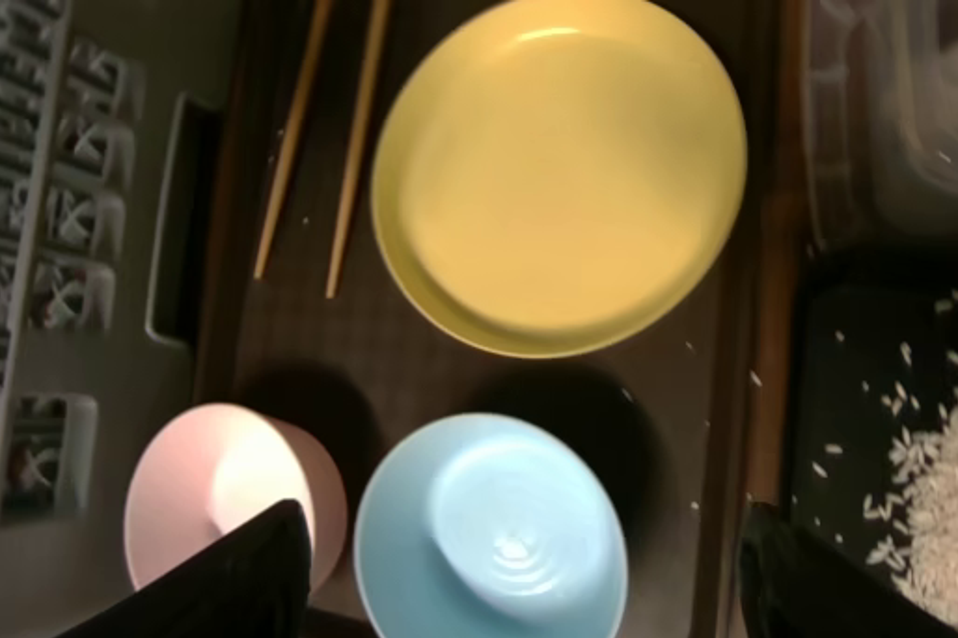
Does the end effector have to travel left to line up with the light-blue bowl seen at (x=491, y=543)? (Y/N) Y
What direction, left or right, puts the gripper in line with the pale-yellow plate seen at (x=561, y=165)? right
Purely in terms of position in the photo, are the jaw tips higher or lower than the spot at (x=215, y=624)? higher
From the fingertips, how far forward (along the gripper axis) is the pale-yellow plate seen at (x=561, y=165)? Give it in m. 0.246 metres
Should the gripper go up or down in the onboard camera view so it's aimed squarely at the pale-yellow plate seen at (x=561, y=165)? up
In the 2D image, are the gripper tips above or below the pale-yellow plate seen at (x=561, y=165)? below
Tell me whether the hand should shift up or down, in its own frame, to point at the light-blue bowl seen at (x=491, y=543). down
